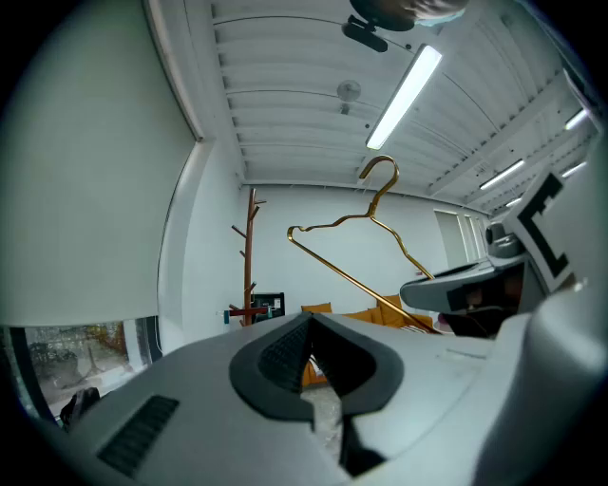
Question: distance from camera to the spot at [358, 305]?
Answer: 1.92 m.

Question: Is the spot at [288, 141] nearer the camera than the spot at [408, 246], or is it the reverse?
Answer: The spot at [288, 141].

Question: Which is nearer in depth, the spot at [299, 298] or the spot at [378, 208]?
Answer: The spot at [299, 298].

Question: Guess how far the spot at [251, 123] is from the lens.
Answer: 1.39 m.

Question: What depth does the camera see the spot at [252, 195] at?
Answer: 0.80 m.

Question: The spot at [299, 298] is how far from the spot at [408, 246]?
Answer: 2.10 m.

